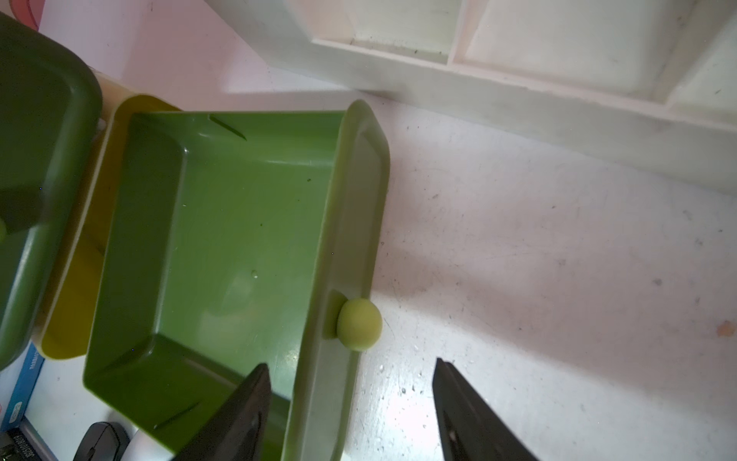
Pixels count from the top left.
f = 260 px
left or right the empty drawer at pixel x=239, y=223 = left
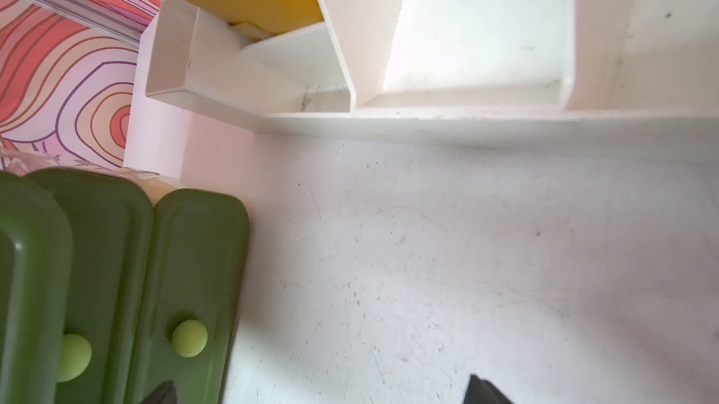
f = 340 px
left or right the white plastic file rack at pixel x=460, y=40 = right
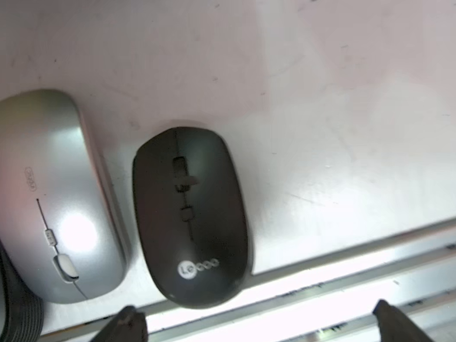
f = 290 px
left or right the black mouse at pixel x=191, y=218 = left
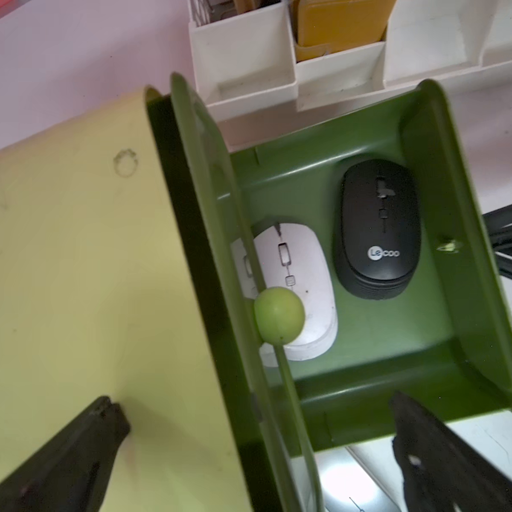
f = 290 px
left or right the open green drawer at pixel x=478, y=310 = right
